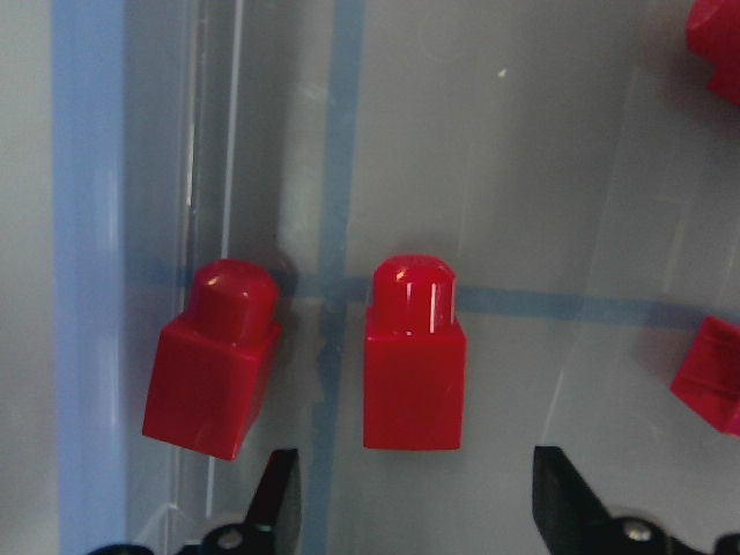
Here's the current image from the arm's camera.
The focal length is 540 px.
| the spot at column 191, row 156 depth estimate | 0.179 metres |
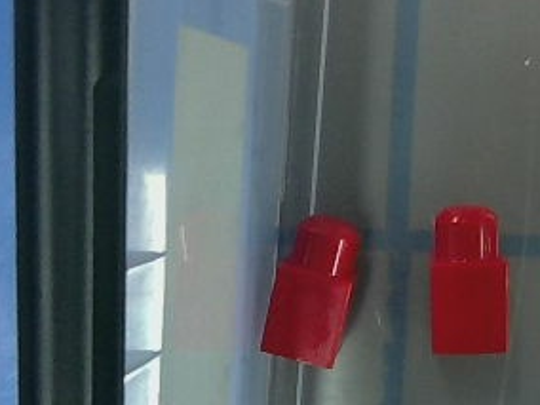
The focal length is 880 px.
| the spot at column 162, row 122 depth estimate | 0.222 metres |
